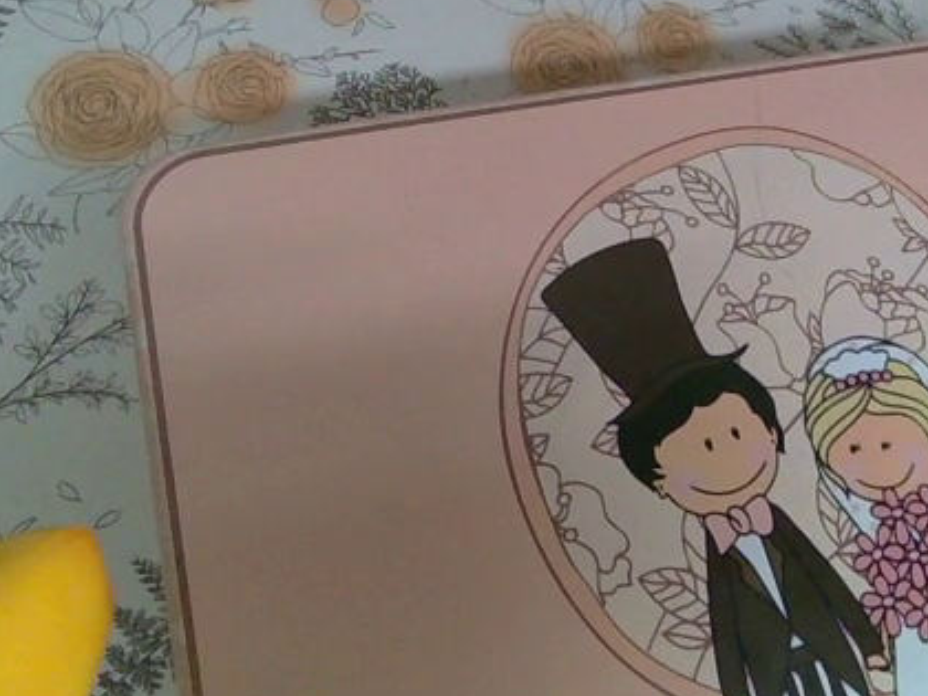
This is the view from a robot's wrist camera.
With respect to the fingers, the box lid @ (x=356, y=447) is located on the left.
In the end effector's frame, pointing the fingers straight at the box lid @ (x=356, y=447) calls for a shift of 1.2 inches to the left and 1.0 inches down.
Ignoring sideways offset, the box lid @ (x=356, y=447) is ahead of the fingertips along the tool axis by 2.0 inches.
